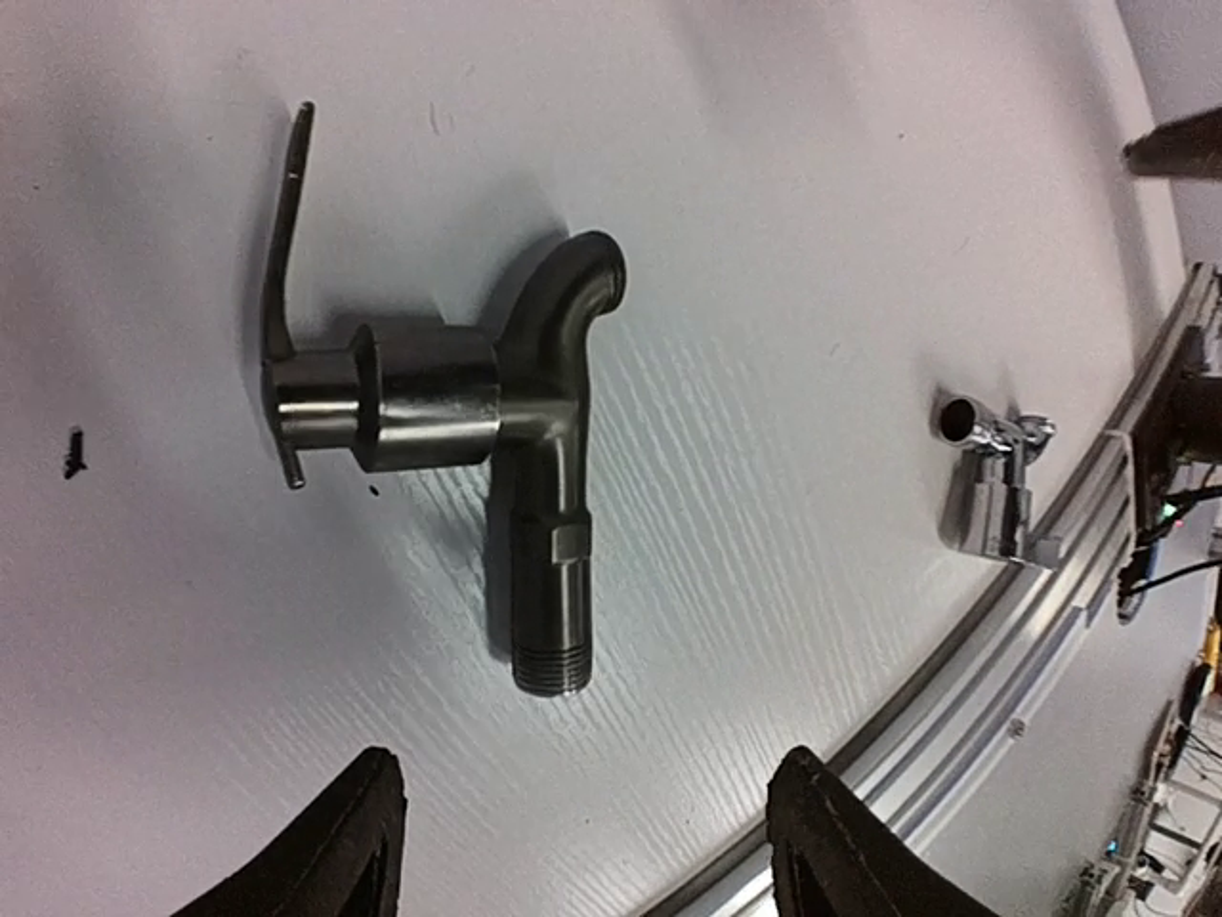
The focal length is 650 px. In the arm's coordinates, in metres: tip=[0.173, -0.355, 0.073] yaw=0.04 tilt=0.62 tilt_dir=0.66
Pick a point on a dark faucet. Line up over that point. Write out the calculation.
Dark faucet: pixel (440, 396)
Spot straight below the gripper: (457, 635)
Error right in the picture ≈ -0.010 m
Error up in the picture ≈ 0.058 m
Picture right, in the arm's axes = (cos(yaw), sin(yaw)) = (cos(0.04), sin(0.04)) = (0.999, 0.040)
Picture up, in the arm's axes = (-sin(yaw), cos(yaw)) = (-0.040, 0.999)
Move = error right · picture right + error up · picture up = -0.010 · (0.999, 0.040) + 0.058 · (-0.040, 0.999) = (-0.012, 0.058) m
New position = tip + move = (0.173, -0.355) + (-0.012, 0.058) = (0.161, -0.297) m
Distance to move = √((-0.012)² + 0.058²) = 0.059 m
Already lined up (within 0.02 m)? 0.059 ≥ 0.02, so no
